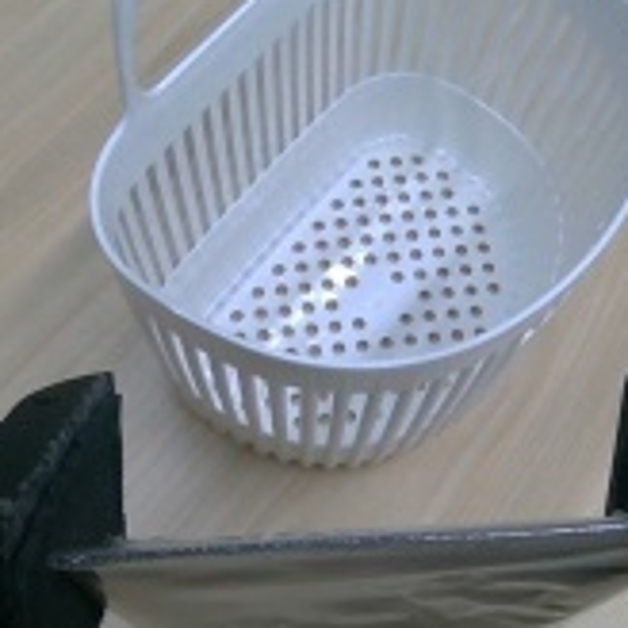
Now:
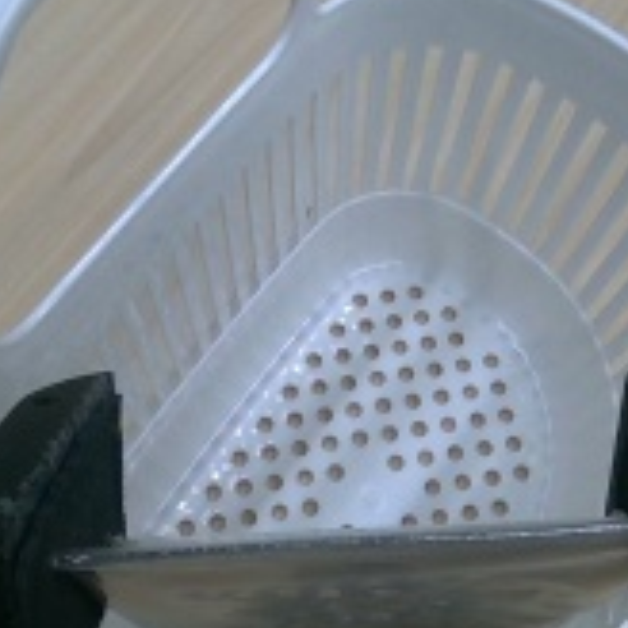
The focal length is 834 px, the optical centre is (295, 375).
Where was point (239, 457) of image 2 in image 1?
[278, 269]
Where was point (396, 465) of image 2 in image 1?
[397, 278]
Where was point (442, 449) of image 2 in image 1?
[433, 270]
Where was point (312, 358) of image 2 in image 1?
[335, 202]
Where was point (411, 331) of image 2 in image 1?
[413, 186]
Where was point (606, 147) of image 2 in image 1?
[551, 18]
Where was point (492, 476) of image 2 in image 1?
[470, 290]
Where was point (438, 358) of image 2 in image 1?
[433, 206]
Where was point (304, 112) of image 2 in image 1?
out of view
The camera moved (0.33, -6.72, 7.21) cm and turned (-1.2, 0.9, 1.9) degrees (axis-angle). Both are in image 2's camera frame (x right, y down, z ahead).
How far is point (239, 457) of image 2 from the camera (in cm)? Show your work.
In image 1: (278, 269)
Lens distortion: small
Without the rotation = (278, 269) rotated by (1.2, -0.9, -1.9) degrees = (261, 252)
Disparity in y = 252 - 457 = -205 px
Pixels from centre = 252 - 375 = -123 px
Depth = (focal length * move down - pixels from centre * move ahead) / disparity = (834 * (-6.72) - (-123) * 7.21) / (-205) = (-5604.48 - (-886.83)) / (-205) = -4717.65 / (-205) = 23.0 cm
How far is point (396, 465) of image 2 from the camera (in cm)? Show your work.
In image 1: (397, 278)
Lens distortion: small
Without the rotation = (397, 278) rotated by (1.2, -0.9, -1.9) degrees = (380, 257)
Disparity in y = 257 - 465 = -208 px
Pixels from centre = 257 - 375 = -118 px
Depth = (focal length * move down - pixels from centre * move ahead) / disparity = (834 * (-6.72) - (-118) * 7.21) / (-208) = (-5604.48 - (-850.78)) / (-208) = -4753.7 / (-208) = 22.9 cm
